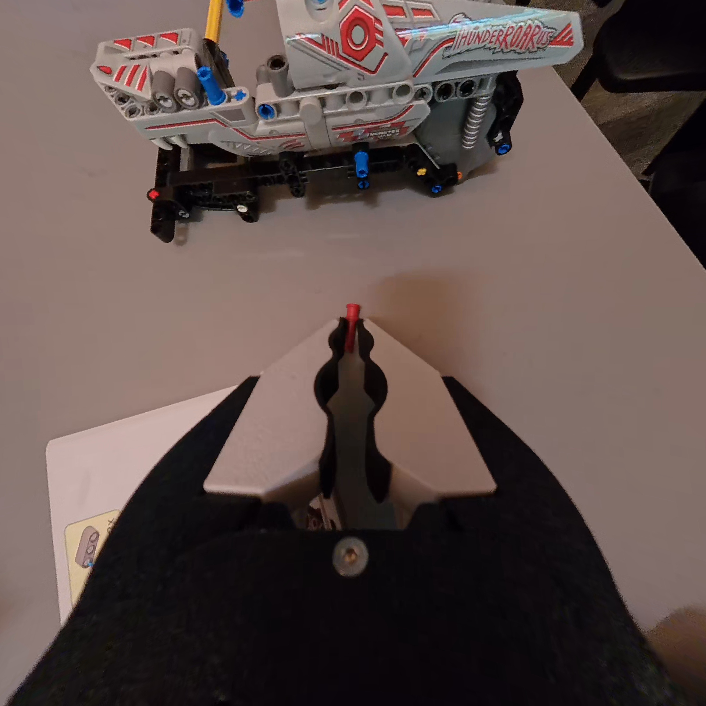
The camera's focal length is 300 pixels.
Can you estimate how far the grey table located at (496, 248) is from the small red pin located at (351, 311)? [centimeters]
8.7cm
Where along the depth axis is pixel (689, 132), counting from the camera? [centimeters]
32.4cm
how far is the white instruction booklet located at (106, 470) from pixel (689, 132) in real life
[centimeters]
59.7cm
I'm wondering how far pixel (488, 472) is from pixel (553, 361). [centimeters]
10.9cm
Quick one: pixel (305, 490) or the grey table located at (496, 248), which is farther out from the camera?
The grey table located at (496, 248)
